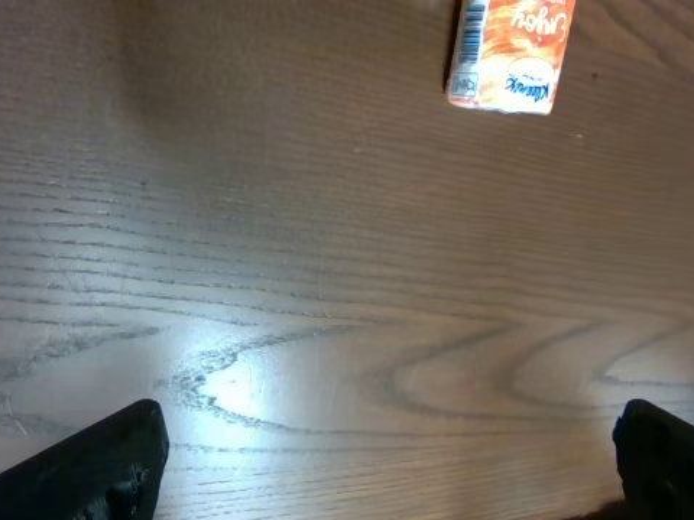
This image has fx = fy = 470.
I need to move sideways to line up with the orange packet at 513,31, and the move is 6.1 centimeters right.
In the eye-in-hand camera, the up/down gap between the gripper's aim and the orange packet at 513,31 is 7.3 centimeters up.
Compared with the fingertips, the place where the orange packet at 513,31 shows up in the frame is higher.
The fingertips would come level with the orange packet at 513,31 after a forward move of 17.5 centimeters.
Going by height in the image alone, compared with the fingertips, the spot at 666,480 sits lower.
